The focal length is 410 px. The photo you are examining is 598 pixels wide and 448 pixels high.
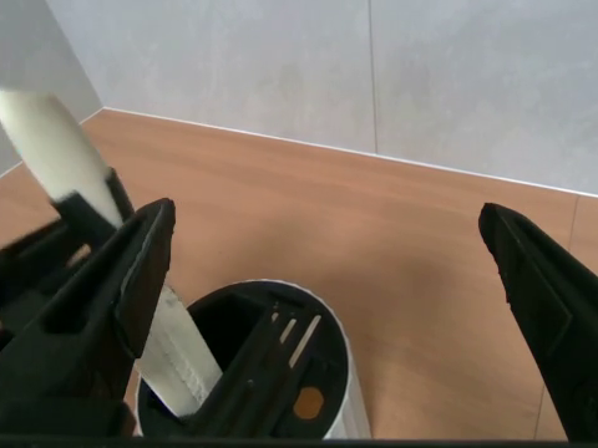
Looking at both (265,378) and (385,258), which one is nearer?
(265,378)

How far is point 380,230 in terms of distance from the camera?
24.23 inches

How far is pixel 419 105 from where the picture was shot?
60.4 cm

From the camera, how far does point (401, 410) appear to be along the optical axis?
428 mm

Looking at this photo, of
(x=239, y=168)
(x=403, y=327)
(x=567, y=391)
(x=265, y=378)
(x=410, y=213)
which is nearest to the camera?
(x=567, y=391)

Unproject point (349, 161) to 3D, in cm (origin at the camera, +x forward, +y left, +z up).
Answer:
(74.8, -9.3, 11.5)

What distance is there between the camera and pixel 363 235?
615 millimetres

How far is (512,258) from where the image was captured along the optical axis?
0.343 ft

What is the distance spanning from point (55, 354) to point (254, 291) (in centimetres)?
23.8

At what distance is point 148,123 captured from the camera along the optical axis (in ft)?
3.308

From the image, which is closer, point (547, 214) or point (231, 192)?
point (547, 214)

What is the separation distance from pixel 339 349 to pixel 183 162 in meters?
0.675

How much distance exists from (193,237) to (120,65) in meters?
0.521

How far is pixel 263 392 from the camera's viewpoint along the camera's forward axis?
0.256 metres

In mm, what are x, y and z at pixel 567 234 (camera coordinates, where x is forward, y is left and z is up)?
(547, -362, -14)

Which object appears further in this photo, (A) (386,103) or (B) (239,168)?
(B) (239,168)

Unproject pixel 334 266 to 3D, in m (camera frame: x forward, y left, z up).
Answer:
(0.582, -0.051, -0.061)

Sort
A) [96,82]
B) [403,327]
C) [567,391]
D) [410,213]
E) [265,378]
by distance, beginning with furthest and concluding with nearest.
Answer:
[96,82] > [410,213] > [403,327] > [265,378] > [567,391]

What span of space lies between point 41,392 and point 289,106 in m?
0.723

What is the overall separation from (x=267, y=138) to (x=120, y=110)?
48.4 cm

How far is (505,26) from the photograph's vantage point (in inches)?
18.73

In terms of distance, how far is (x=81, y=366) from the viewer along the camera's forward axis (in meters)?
0.070
